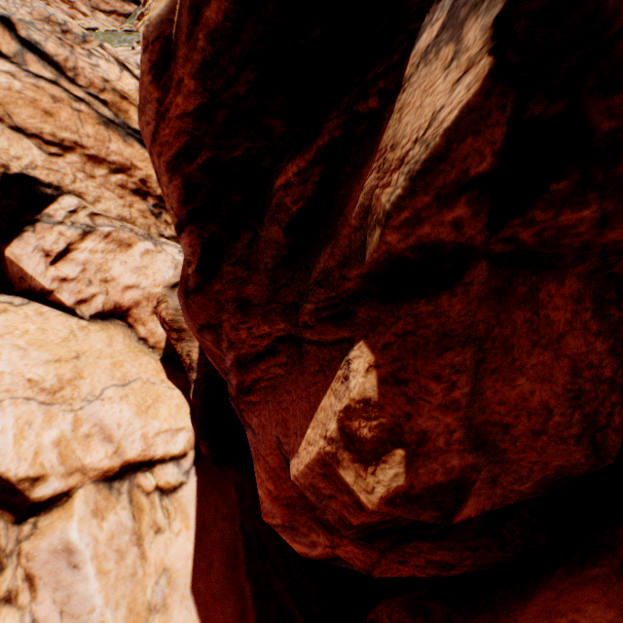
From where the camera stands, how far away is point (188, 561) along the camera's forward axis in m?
7.47

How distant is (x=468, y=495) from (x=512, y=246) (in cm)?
216

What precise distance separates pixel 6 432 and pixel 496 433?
11.7 m

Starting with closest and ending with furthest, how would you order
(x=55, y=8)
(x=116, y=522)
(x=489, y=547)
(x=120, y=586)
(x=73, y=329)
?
(x=489, y=547)
(x=120, y=586)
(x=116, y=522)
(x=73, y=329)
(x=55, y=8)

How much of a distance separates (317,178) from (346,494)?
332 centimetres

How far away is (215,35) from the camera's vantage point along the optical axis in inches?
134

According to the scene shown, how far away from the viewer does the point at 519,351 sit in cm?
256

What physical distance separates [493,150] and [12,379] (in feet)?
42.1

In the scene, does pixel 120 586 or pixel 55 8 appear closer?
pixel 120 586

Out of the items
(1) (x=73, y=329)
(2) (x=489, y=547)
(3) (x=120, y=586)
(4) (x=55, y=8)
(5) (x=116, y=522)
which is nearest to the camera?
(2) (x=489, y=547)

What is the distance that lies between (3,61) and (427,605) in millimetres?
25001

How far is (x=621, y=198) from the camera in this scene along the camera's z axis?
6.50ft

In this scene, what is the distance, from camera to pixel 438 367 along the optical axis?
2.49m

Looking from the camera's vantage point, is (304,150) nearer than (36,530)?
Yes

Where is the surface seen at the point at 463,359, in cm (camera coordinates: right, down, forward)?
(120, 38, 246)

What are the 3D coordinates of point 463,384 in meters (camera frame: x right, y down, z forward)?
(1.23, 0.59, 2.51)

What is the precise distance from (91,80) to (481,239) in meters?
23.7

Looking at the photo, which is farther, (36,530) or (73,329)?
(73,329)

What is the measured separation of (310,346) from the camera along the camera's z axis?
12.2 ft

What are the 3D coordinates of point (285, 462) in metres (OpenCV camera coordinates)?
(-0.36, 2.14, 4.40)

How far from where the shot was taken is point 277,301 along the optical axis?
4734mm

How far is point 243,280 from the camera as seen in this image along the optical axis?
5.80 m

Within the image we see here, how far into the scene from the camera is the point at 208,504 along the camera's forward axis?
836 centimetres
